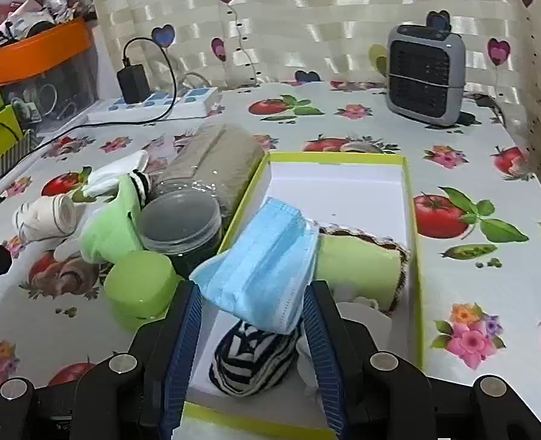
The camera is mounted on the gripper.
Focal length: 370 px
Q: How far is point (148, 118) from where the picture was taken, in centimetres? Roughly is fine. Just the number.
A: 61
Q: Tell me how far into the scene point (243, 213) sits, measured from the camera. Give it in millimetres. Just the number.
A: 340
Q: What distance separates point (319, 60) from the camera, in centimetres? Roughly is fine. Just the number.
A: 62
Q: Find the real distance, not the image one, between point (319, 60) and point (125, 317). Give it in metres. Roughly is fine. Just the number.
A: 0.55
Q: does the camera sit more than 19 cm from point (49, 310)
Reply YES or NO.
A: YES
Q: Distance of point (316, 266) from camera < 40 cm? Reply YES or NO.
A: YES
